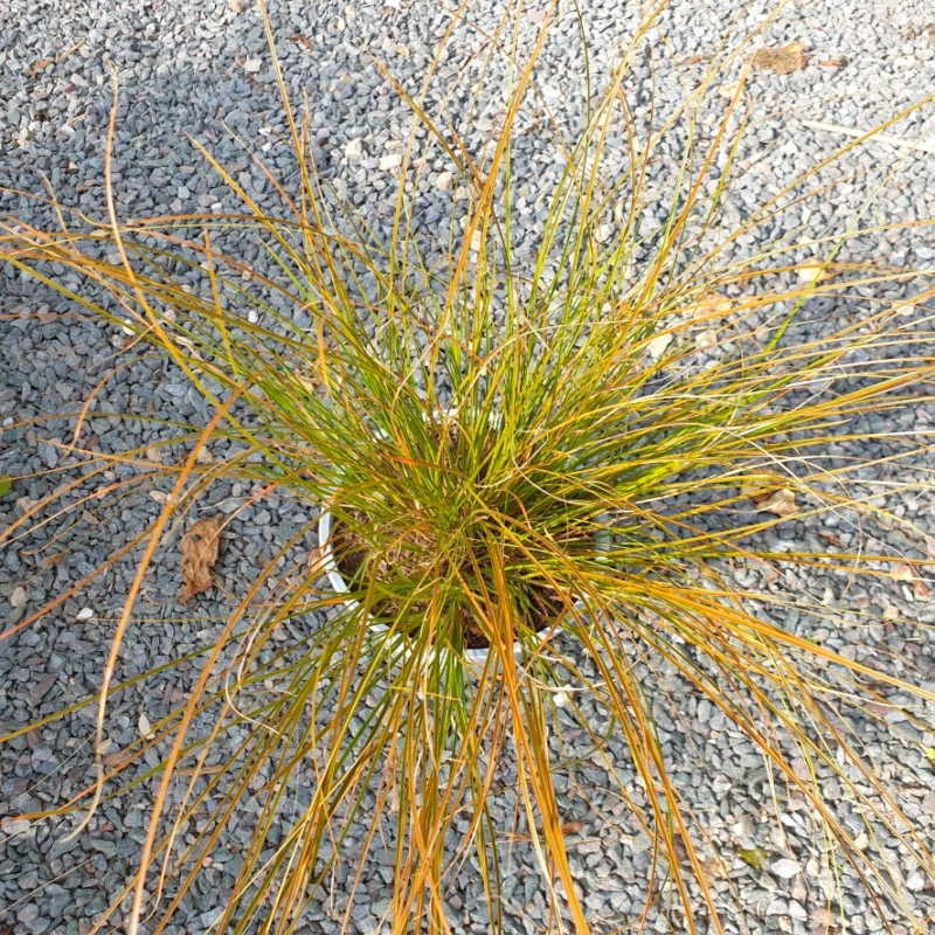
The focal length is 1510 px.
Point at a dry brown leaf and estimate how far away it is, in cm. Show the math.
Position in the image: (200, 556)
Edges: (188, 600), (210, 517)
Size in pixels = √((210 - 188)² + (600 - 517)²) = 86 px
True size ≈ 6.3 cm
Distance from the camera = focal length · true size / size in pixels = 1510 · 6.3 / 86 = 110.6 cm
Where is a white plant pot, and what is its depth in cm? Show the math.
Position in the image: (341, 584)
Edges: (318, 519), (517, 657)
Size in pixels = √((517 - 318)² + (657 - 519)²) = 242 px
True size ≈ 16.1 cm
Distance from the camera = focal length · true size / size in pixels = 1510 · 16.1 / 242 = 100.5 cm
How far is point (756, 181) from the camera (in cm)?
133.7
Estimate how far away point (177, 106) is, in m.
1.398
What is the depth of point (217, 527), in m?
1.128
